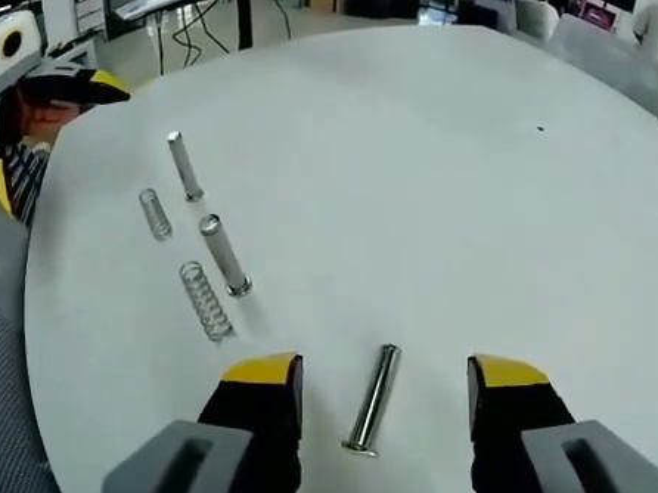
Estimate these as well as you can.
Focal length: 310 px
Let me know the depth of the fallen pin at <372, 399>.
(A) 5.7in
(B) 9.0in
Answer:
(A)
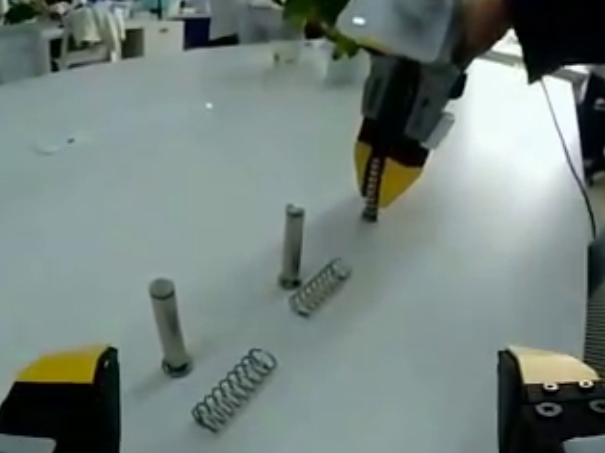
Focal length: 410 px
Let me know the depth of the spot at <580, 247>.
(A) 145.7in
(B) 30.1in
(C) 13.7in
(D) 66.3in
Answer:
(C)
